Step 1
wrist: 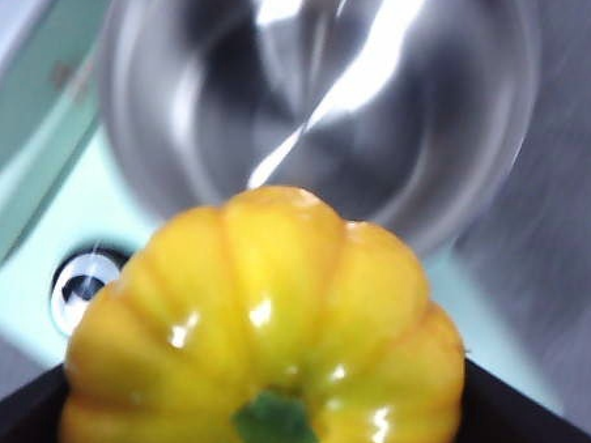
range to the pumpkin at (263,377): 0.094 meters.
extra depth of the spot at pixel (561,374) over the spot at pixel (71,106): 0.077 meters.
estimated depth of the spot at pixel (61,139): 0.278 meters.
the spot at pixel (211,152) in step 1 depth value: 0.276 meters.
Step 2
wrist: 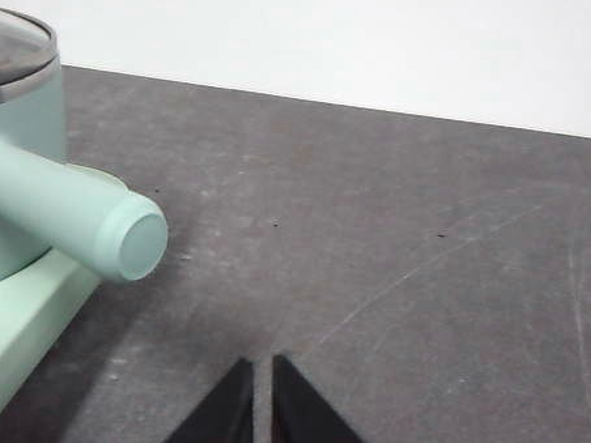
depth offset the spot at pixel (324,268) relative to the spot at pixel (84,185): 0.199 meters.
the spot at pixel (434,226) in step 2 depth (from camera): 0.473 meters.
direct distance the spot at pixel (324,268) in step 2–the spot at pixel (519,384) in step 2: 0.139 meters.
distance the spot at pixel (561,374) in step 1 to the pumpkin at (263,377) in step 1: 0.305 meters.
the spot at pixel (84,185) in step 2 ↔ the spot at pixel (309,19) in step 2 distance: 0.535 meters.
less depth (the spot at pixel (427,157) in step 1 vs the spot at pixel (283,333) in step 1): The spot at pixel (283,333) in step 1.
